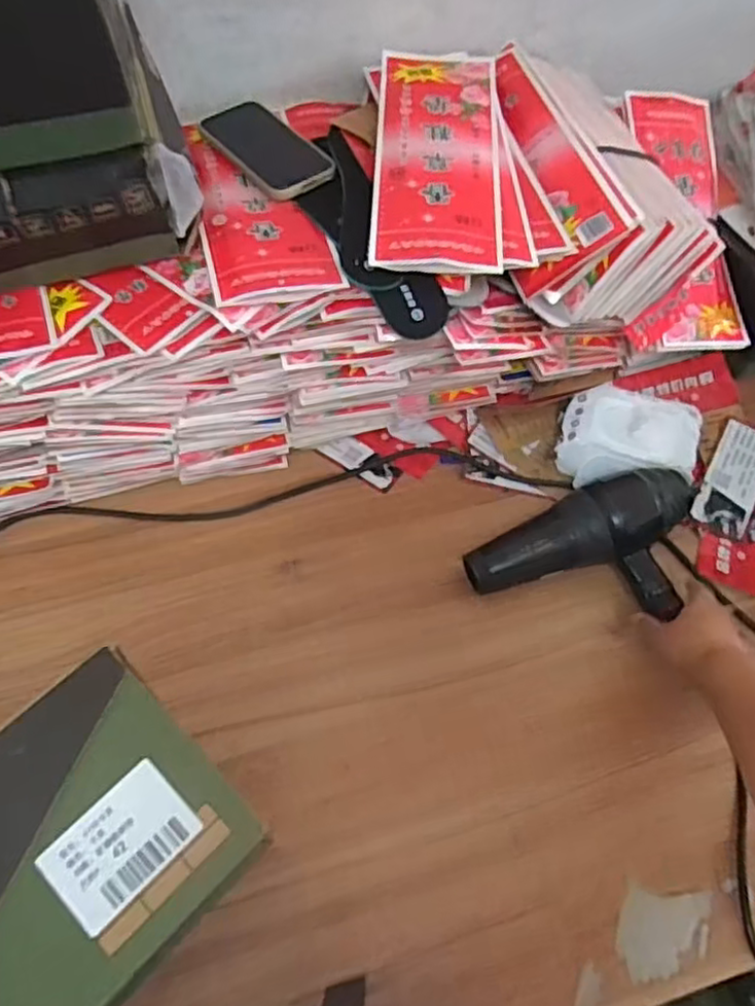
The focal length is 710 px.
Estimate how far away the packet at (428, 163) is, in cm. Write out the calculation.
Edges: (449, 55), (436, 274)
Physical span parallel to the image plane: about 21.4 cm
Span in the image = sqrt((449 - 436)^2 + (274 - 55)^2) = 219 px
Distance = focal length * physical span / span in the image = 710 * 21.4 / 219 = 69.4 cm
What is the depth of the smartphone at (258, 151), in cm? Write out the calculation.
Edges: (217, 113), (316, 188)
Physical span parallel to the image plane: about 12.5 cm
Span in the image = sqrt((316 - 217)^2 + (188 - 113)^2) = 124 px
Distance = focal length * physical span / span in the image = 710 * 12.5 / 124 = 71.6 cm
